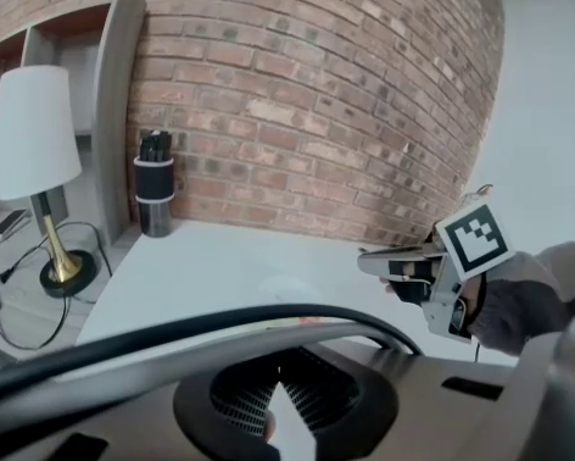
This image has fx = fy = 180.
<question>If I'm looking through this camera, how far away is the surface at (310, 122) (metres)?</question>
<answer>0.470</answer>
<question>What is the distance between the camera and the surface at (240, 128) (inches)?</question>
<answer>17.3</answer>
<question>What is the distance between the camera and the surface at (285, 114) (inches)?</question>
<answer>17.5</answer>
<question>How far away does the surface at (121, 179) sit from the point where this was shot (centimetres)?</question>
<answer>37.4</answer>
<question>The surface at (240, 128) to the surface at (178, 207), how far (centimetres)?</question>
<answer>29.0</answer>
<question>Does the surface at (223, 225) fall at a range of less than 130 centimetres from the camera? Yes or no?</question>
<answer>yes</answer>
